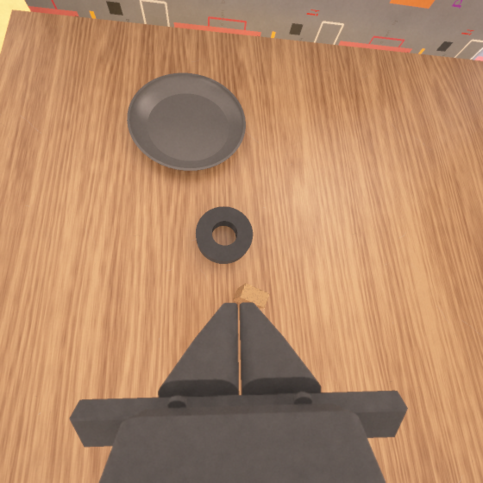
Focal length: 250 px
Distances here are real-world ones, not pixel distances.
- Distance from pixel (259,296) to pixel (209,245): 9.5 cm
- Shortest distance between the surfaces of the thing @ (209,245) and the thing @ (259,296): 3.3 cm
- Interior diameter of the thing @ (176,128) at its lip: 15.7 cm
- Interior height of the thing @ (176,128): 1.4 cm
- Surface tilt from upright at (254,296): 90 deg
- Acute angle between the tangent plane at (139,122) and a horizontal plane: 28 deg
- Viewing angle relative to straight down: 17 deg
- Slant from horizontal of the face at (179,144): 0 deg
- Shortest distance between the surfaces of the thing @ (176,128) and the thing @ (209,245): 5.8 cm
